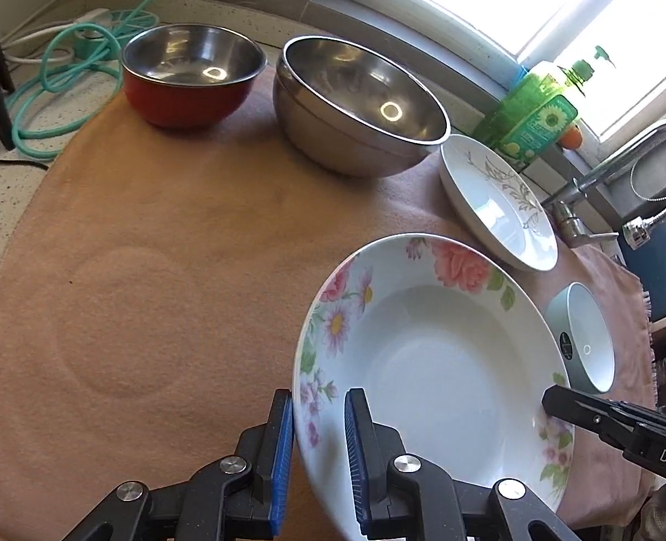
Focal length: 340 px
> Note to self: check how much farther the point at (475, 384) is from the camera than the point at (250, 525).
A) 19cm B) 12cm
B)
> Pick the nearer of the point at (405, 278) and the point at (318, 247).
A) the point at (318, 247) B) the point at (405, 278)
B)
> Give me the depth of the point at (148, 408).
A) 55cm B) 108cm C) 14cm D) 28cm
C)
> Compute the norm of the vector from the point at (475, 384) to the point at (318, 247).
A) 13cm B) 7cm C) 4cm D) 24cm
A)
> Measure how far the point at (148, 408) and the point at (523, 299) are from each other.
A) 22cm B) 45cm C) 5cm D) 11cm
A)
